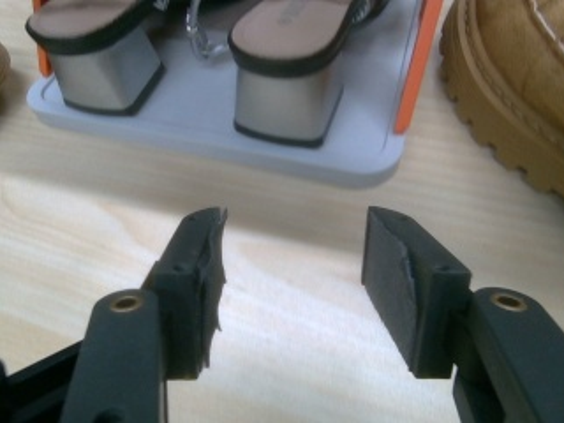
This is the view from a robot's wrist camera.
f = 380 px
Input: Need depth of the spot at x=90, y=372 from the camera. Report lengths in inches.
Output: Around 2.0 in
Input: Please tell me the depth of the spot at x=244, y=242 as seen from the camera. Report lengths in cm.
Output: Around 18.5 cm
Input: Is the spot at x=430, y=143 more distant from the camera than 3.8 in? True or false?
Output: True
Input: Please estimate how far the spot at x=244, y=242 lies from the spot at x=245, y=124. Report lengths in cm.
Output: Around 6.3 cm
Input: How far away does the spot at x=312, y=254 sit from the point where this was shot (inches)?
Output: Around 7.1 in
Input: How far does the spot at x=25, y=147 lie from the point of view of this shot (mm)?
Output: Around 230 mm
